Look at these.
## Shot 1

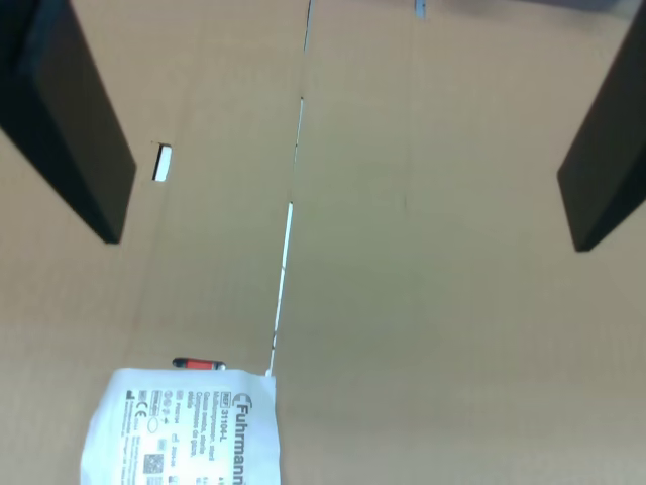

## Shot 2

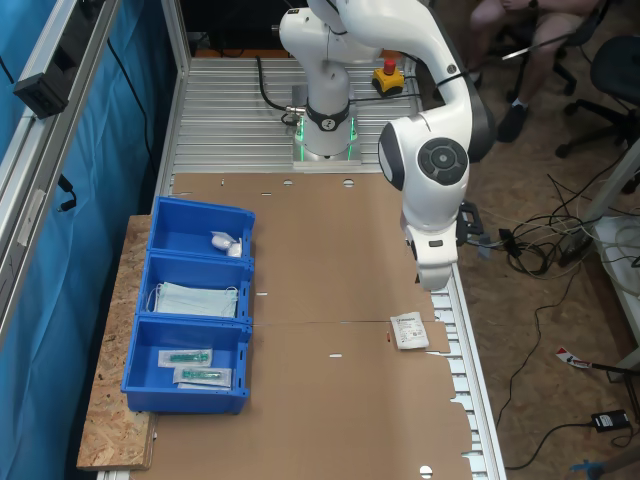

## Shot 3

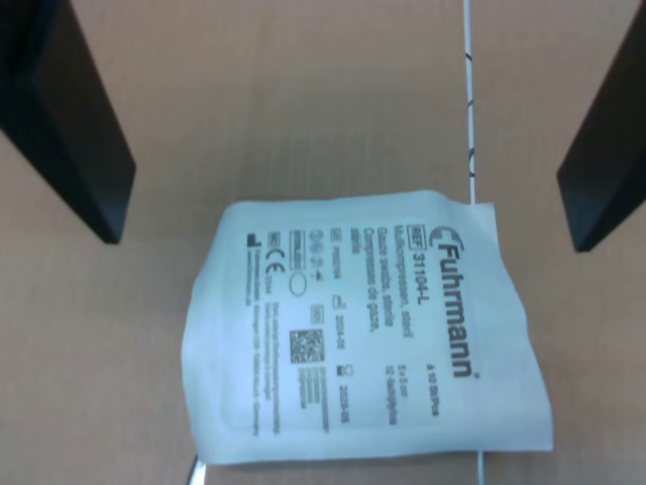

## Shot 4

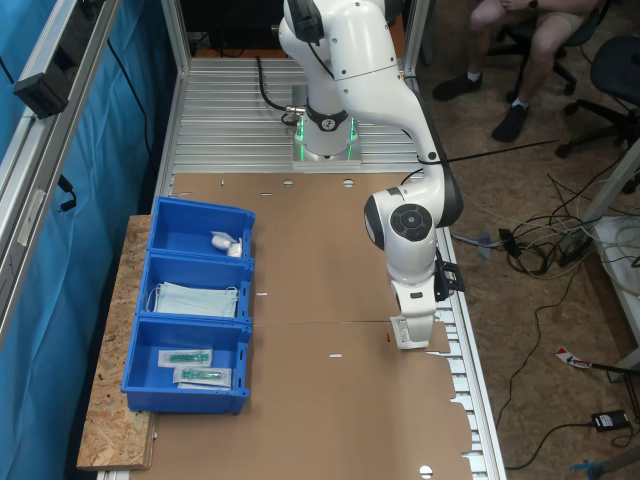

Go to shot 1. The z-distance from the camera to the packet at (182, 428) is 288 millimetres.
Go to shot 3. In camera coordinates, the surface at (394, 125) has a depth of 214 millimetres.
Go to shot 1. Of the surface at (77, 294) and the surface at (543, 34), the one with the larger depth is the surface at (543, 34).
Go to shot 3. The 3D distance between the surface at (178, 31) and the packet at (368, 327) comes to 146 millimetres.
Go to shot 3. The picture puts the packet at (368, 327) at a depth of 156 millimetres.
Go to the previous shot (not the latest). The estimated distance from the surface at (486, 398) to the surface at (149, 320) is 101 millimetres.
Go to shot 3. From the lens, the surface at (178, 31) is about 237 millimetres away.
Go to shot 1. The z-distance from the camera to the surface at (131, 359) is 328 millimetres.
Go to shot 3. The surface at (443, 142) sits 209 millimetres from the camera.
